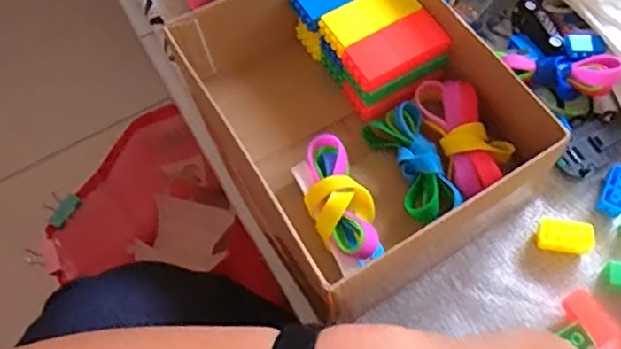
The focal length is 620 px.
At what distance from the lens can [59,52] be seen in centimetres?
112.2

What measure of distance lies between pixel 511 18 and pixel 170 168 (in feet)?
1.444

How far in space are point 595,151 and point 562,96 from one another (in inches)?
1.76

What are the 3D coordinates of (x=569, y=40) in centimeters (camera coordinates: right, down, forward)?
(18.7, -9.7, 43.0)

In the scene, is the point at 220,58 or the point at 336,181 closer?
the point at 336,181

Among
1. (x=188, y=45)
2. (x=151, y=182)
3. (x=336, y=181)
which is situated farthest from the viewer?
(x=151, y=182)

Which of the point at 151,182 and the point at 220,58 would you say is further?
the point at 151,182

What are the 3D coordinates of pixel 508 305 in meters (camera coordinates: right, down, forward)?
(0.123, 0.080, 0.387)

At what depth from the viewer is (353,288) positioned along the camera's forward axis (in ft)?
1.077

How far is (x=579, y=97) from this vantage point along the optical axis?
0.434 m

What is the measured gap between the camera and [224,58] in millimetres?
454

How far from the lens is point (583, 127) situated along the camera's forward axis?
0.427 metres

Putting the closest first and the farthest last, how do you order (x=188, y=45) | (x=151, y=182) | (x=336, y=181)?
(x=336, y=181)
(x=188, y=45)
(x=151, y=182)

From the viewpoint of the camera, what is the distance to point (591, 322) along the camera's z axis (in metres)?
0.365

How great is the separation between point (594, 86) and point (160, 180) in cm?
52.2

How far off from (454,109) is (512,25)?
0.135 m

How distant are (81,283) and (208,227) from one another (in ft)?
1.107

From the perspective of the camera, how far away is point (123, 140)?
0.659 m

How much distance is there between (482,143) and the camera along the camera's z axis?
0.394 m

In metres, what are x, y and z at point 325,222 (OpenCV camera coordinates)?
(0.010, 0.028, 0.377)

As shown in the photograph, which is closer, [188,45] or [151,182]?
[188,45]

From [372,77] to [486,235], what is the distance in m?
0.128

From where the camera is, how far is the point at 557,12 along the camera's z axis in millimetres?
464
